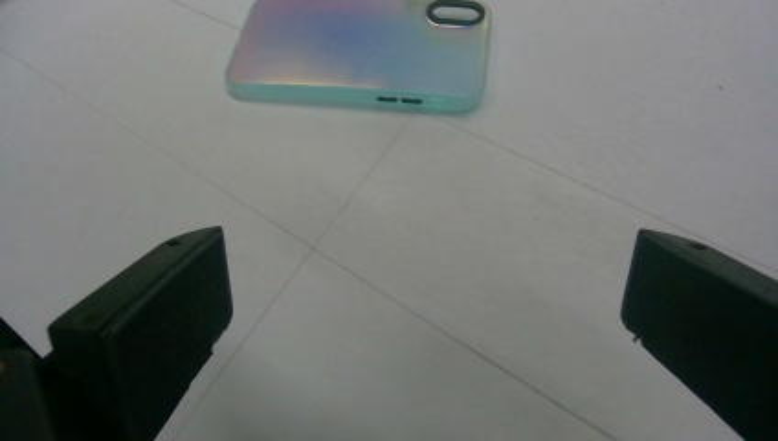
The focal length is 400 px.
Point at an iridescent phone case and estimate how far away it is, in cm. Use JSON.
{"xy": [393, 54], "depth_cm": 22.4}
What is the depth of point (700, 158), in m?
0.186
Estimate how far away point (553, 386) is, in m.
0.155
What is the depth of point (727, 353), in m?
0.069
